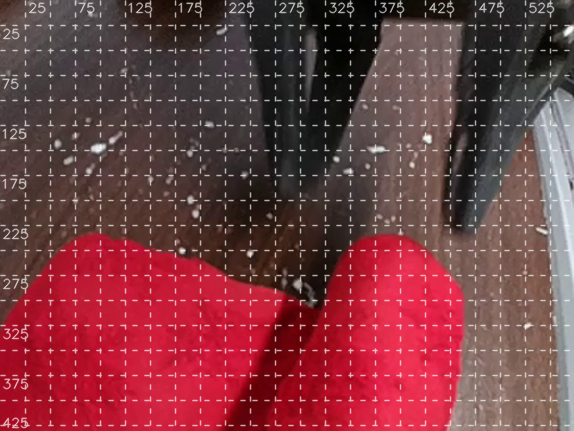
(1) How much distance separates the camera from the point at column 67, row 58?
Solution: 191 mm
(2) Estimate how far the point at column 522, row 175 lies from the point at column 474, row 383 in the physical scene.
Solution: 128 mm
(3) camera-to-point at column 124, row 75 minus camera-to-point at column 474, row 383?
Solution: 55 mm
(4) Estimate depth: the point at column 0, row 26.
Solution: 197 mm
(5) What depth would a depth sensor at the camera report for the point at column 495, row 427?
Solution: 128 mm
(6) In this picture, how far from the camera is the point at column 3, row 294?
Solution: 119 mm
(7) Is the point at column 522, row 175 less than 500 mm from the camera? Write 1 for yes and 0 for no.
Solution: 1
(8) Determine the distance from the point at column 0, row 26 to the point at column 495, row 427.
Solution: 271 mm
